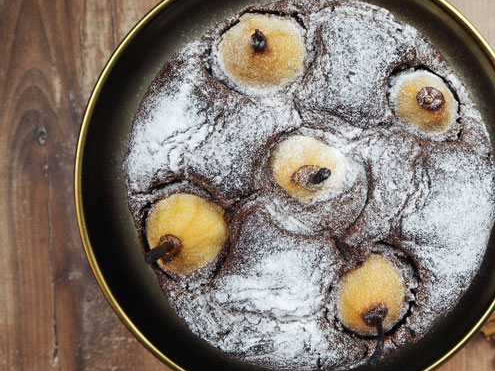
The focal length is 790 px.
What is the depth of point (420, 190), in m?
0.48
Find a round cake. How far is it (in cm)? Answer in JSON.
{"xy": [310, 184], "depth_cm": 44.4}
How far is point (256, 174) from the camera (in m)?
0.47
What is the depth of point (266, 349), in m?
0.48
